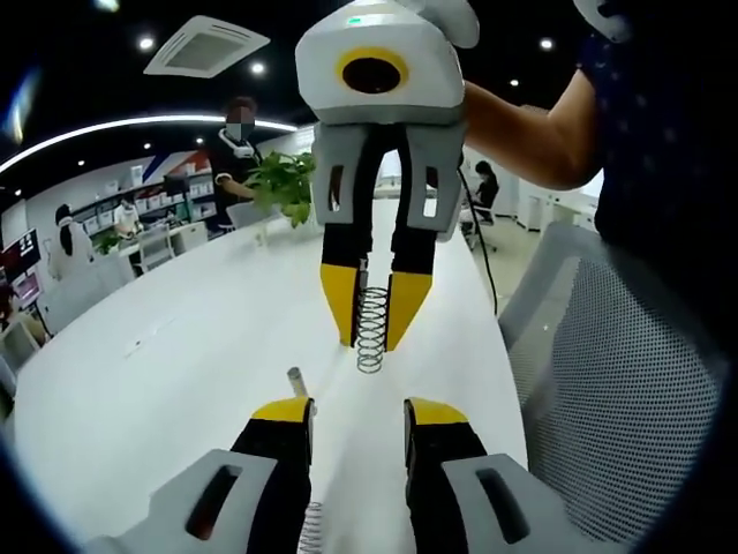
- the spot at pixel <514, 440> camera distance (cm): 15.0
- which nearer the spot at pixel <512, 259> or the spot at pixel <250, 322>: spot at pixel <250, 322>
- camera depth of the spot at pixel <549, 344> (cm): 22.0
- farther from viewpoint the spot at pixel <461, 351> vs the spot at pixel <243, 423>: spot at pixel <461, 351>
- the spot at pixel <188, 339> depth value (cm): 31.6
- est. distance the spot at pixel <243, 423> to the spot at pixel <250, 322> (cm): 19.5
